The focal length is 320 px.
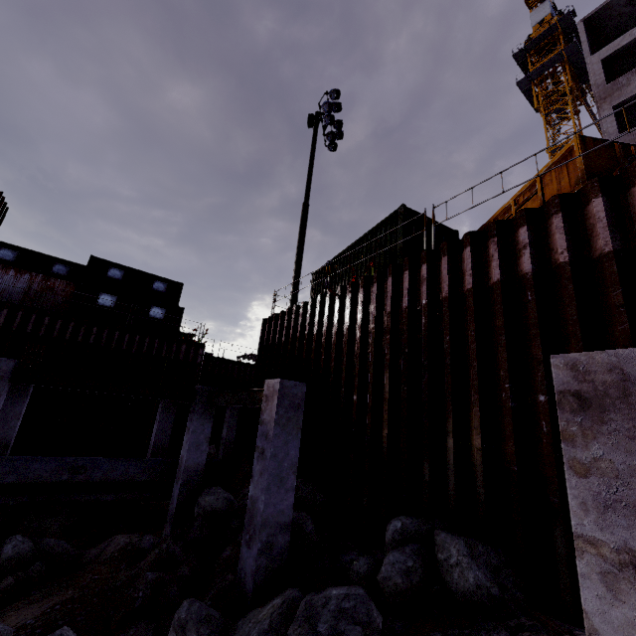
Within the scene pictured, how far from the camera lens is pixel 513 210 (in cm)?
759

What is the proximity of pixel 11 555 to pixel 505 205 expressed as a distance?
14.7 m

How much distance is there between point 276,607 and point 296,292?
1054 centimetres

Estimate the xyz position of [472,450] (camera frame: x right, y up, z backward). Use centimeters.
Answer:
(258, -222, -531)

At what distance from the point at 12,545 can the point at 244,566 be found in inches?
270

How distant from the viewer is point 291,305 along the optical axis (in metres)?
13.3

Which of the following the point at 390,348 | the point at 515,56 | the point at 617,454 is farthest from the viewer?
the point at 515,56

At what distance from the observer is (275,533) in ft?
17.7

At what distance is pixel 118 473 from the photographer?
9898mm

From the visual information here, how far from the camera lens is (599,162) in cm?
581

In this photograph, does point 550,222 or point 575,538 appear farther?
point 550,222

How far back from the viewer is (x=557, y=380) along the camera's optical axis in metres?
2.49

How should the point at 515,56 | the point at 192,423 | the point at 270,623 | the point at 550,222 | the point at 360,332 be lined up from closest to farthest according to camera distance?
the point at 270,623
the point at 550,222
the point at 360,332
the point at 192,423
the point at 515,56

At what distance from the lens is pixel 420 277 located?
7.23m

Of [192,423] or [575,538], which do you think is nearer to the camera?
[575,538]

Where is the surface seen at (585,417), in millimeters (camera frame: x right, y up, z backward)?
(1934, -721, -2297)

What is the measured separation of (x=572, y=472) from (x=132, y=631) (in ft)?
21.8

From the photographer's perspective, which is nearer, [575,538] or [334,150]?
[575,538]

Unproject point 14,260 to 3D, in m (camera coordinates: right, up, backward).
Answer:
(-19.97, 3.76, -20.92)

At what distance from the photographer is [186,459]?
930 centimetres

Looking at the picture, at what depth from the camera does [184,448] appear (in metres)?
9.62

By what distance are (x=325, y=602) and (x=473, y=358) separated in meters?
4.17

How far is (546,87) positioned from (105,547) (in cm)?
5107
